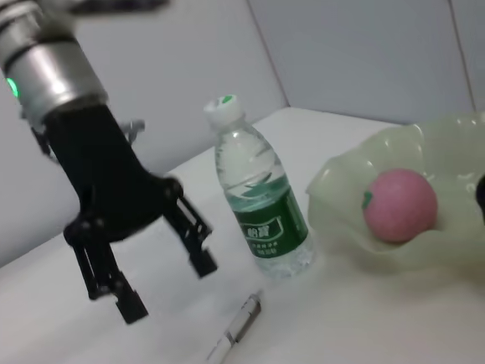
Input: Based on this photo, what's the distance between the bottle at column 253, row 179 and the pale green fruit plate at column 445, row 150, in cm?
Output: 21.1cm
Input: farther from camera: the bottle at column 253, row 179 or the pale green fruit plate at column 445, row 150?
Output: The pale green fruit plate
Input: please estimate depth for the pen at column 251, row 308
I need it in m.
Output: 0.450m
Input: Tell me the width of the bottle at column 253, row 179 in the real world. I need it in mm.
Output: 58mm
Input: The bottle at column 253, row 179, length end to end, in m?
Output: 0.178m
